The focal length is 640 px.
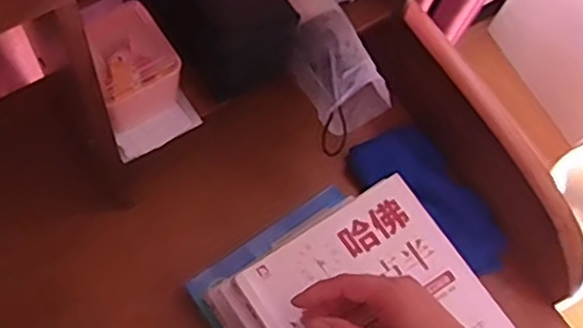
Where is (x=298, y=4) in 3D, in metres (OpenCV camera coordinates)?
(0.003, -0.134, 0.562)

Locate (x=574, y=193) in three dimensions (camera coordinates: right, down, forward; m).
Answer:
(0.595, 0.068, 1.440)

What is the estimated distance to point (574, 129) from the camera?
1.63 m

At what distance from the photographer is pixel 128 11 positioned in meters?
0.53

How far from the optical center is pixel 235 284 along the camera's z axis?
0.52 m

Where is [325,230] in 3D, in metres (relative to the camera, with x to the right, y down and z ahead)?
(0.027, 0.057, 0.542)

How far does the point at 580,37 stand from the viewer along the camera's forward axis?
1.48 meters

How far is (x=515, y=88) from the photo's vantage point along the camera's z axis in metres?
1.70

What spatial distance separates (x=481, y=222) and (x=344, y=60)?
0.24 m

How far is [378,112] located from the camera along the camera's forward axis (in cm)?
58.3

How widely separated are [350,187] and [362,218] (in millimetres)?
158

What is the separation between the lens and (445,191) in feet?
2.21

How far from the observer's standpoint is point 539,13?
5.124 feet

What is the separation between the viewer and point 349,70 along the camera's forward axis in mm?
535
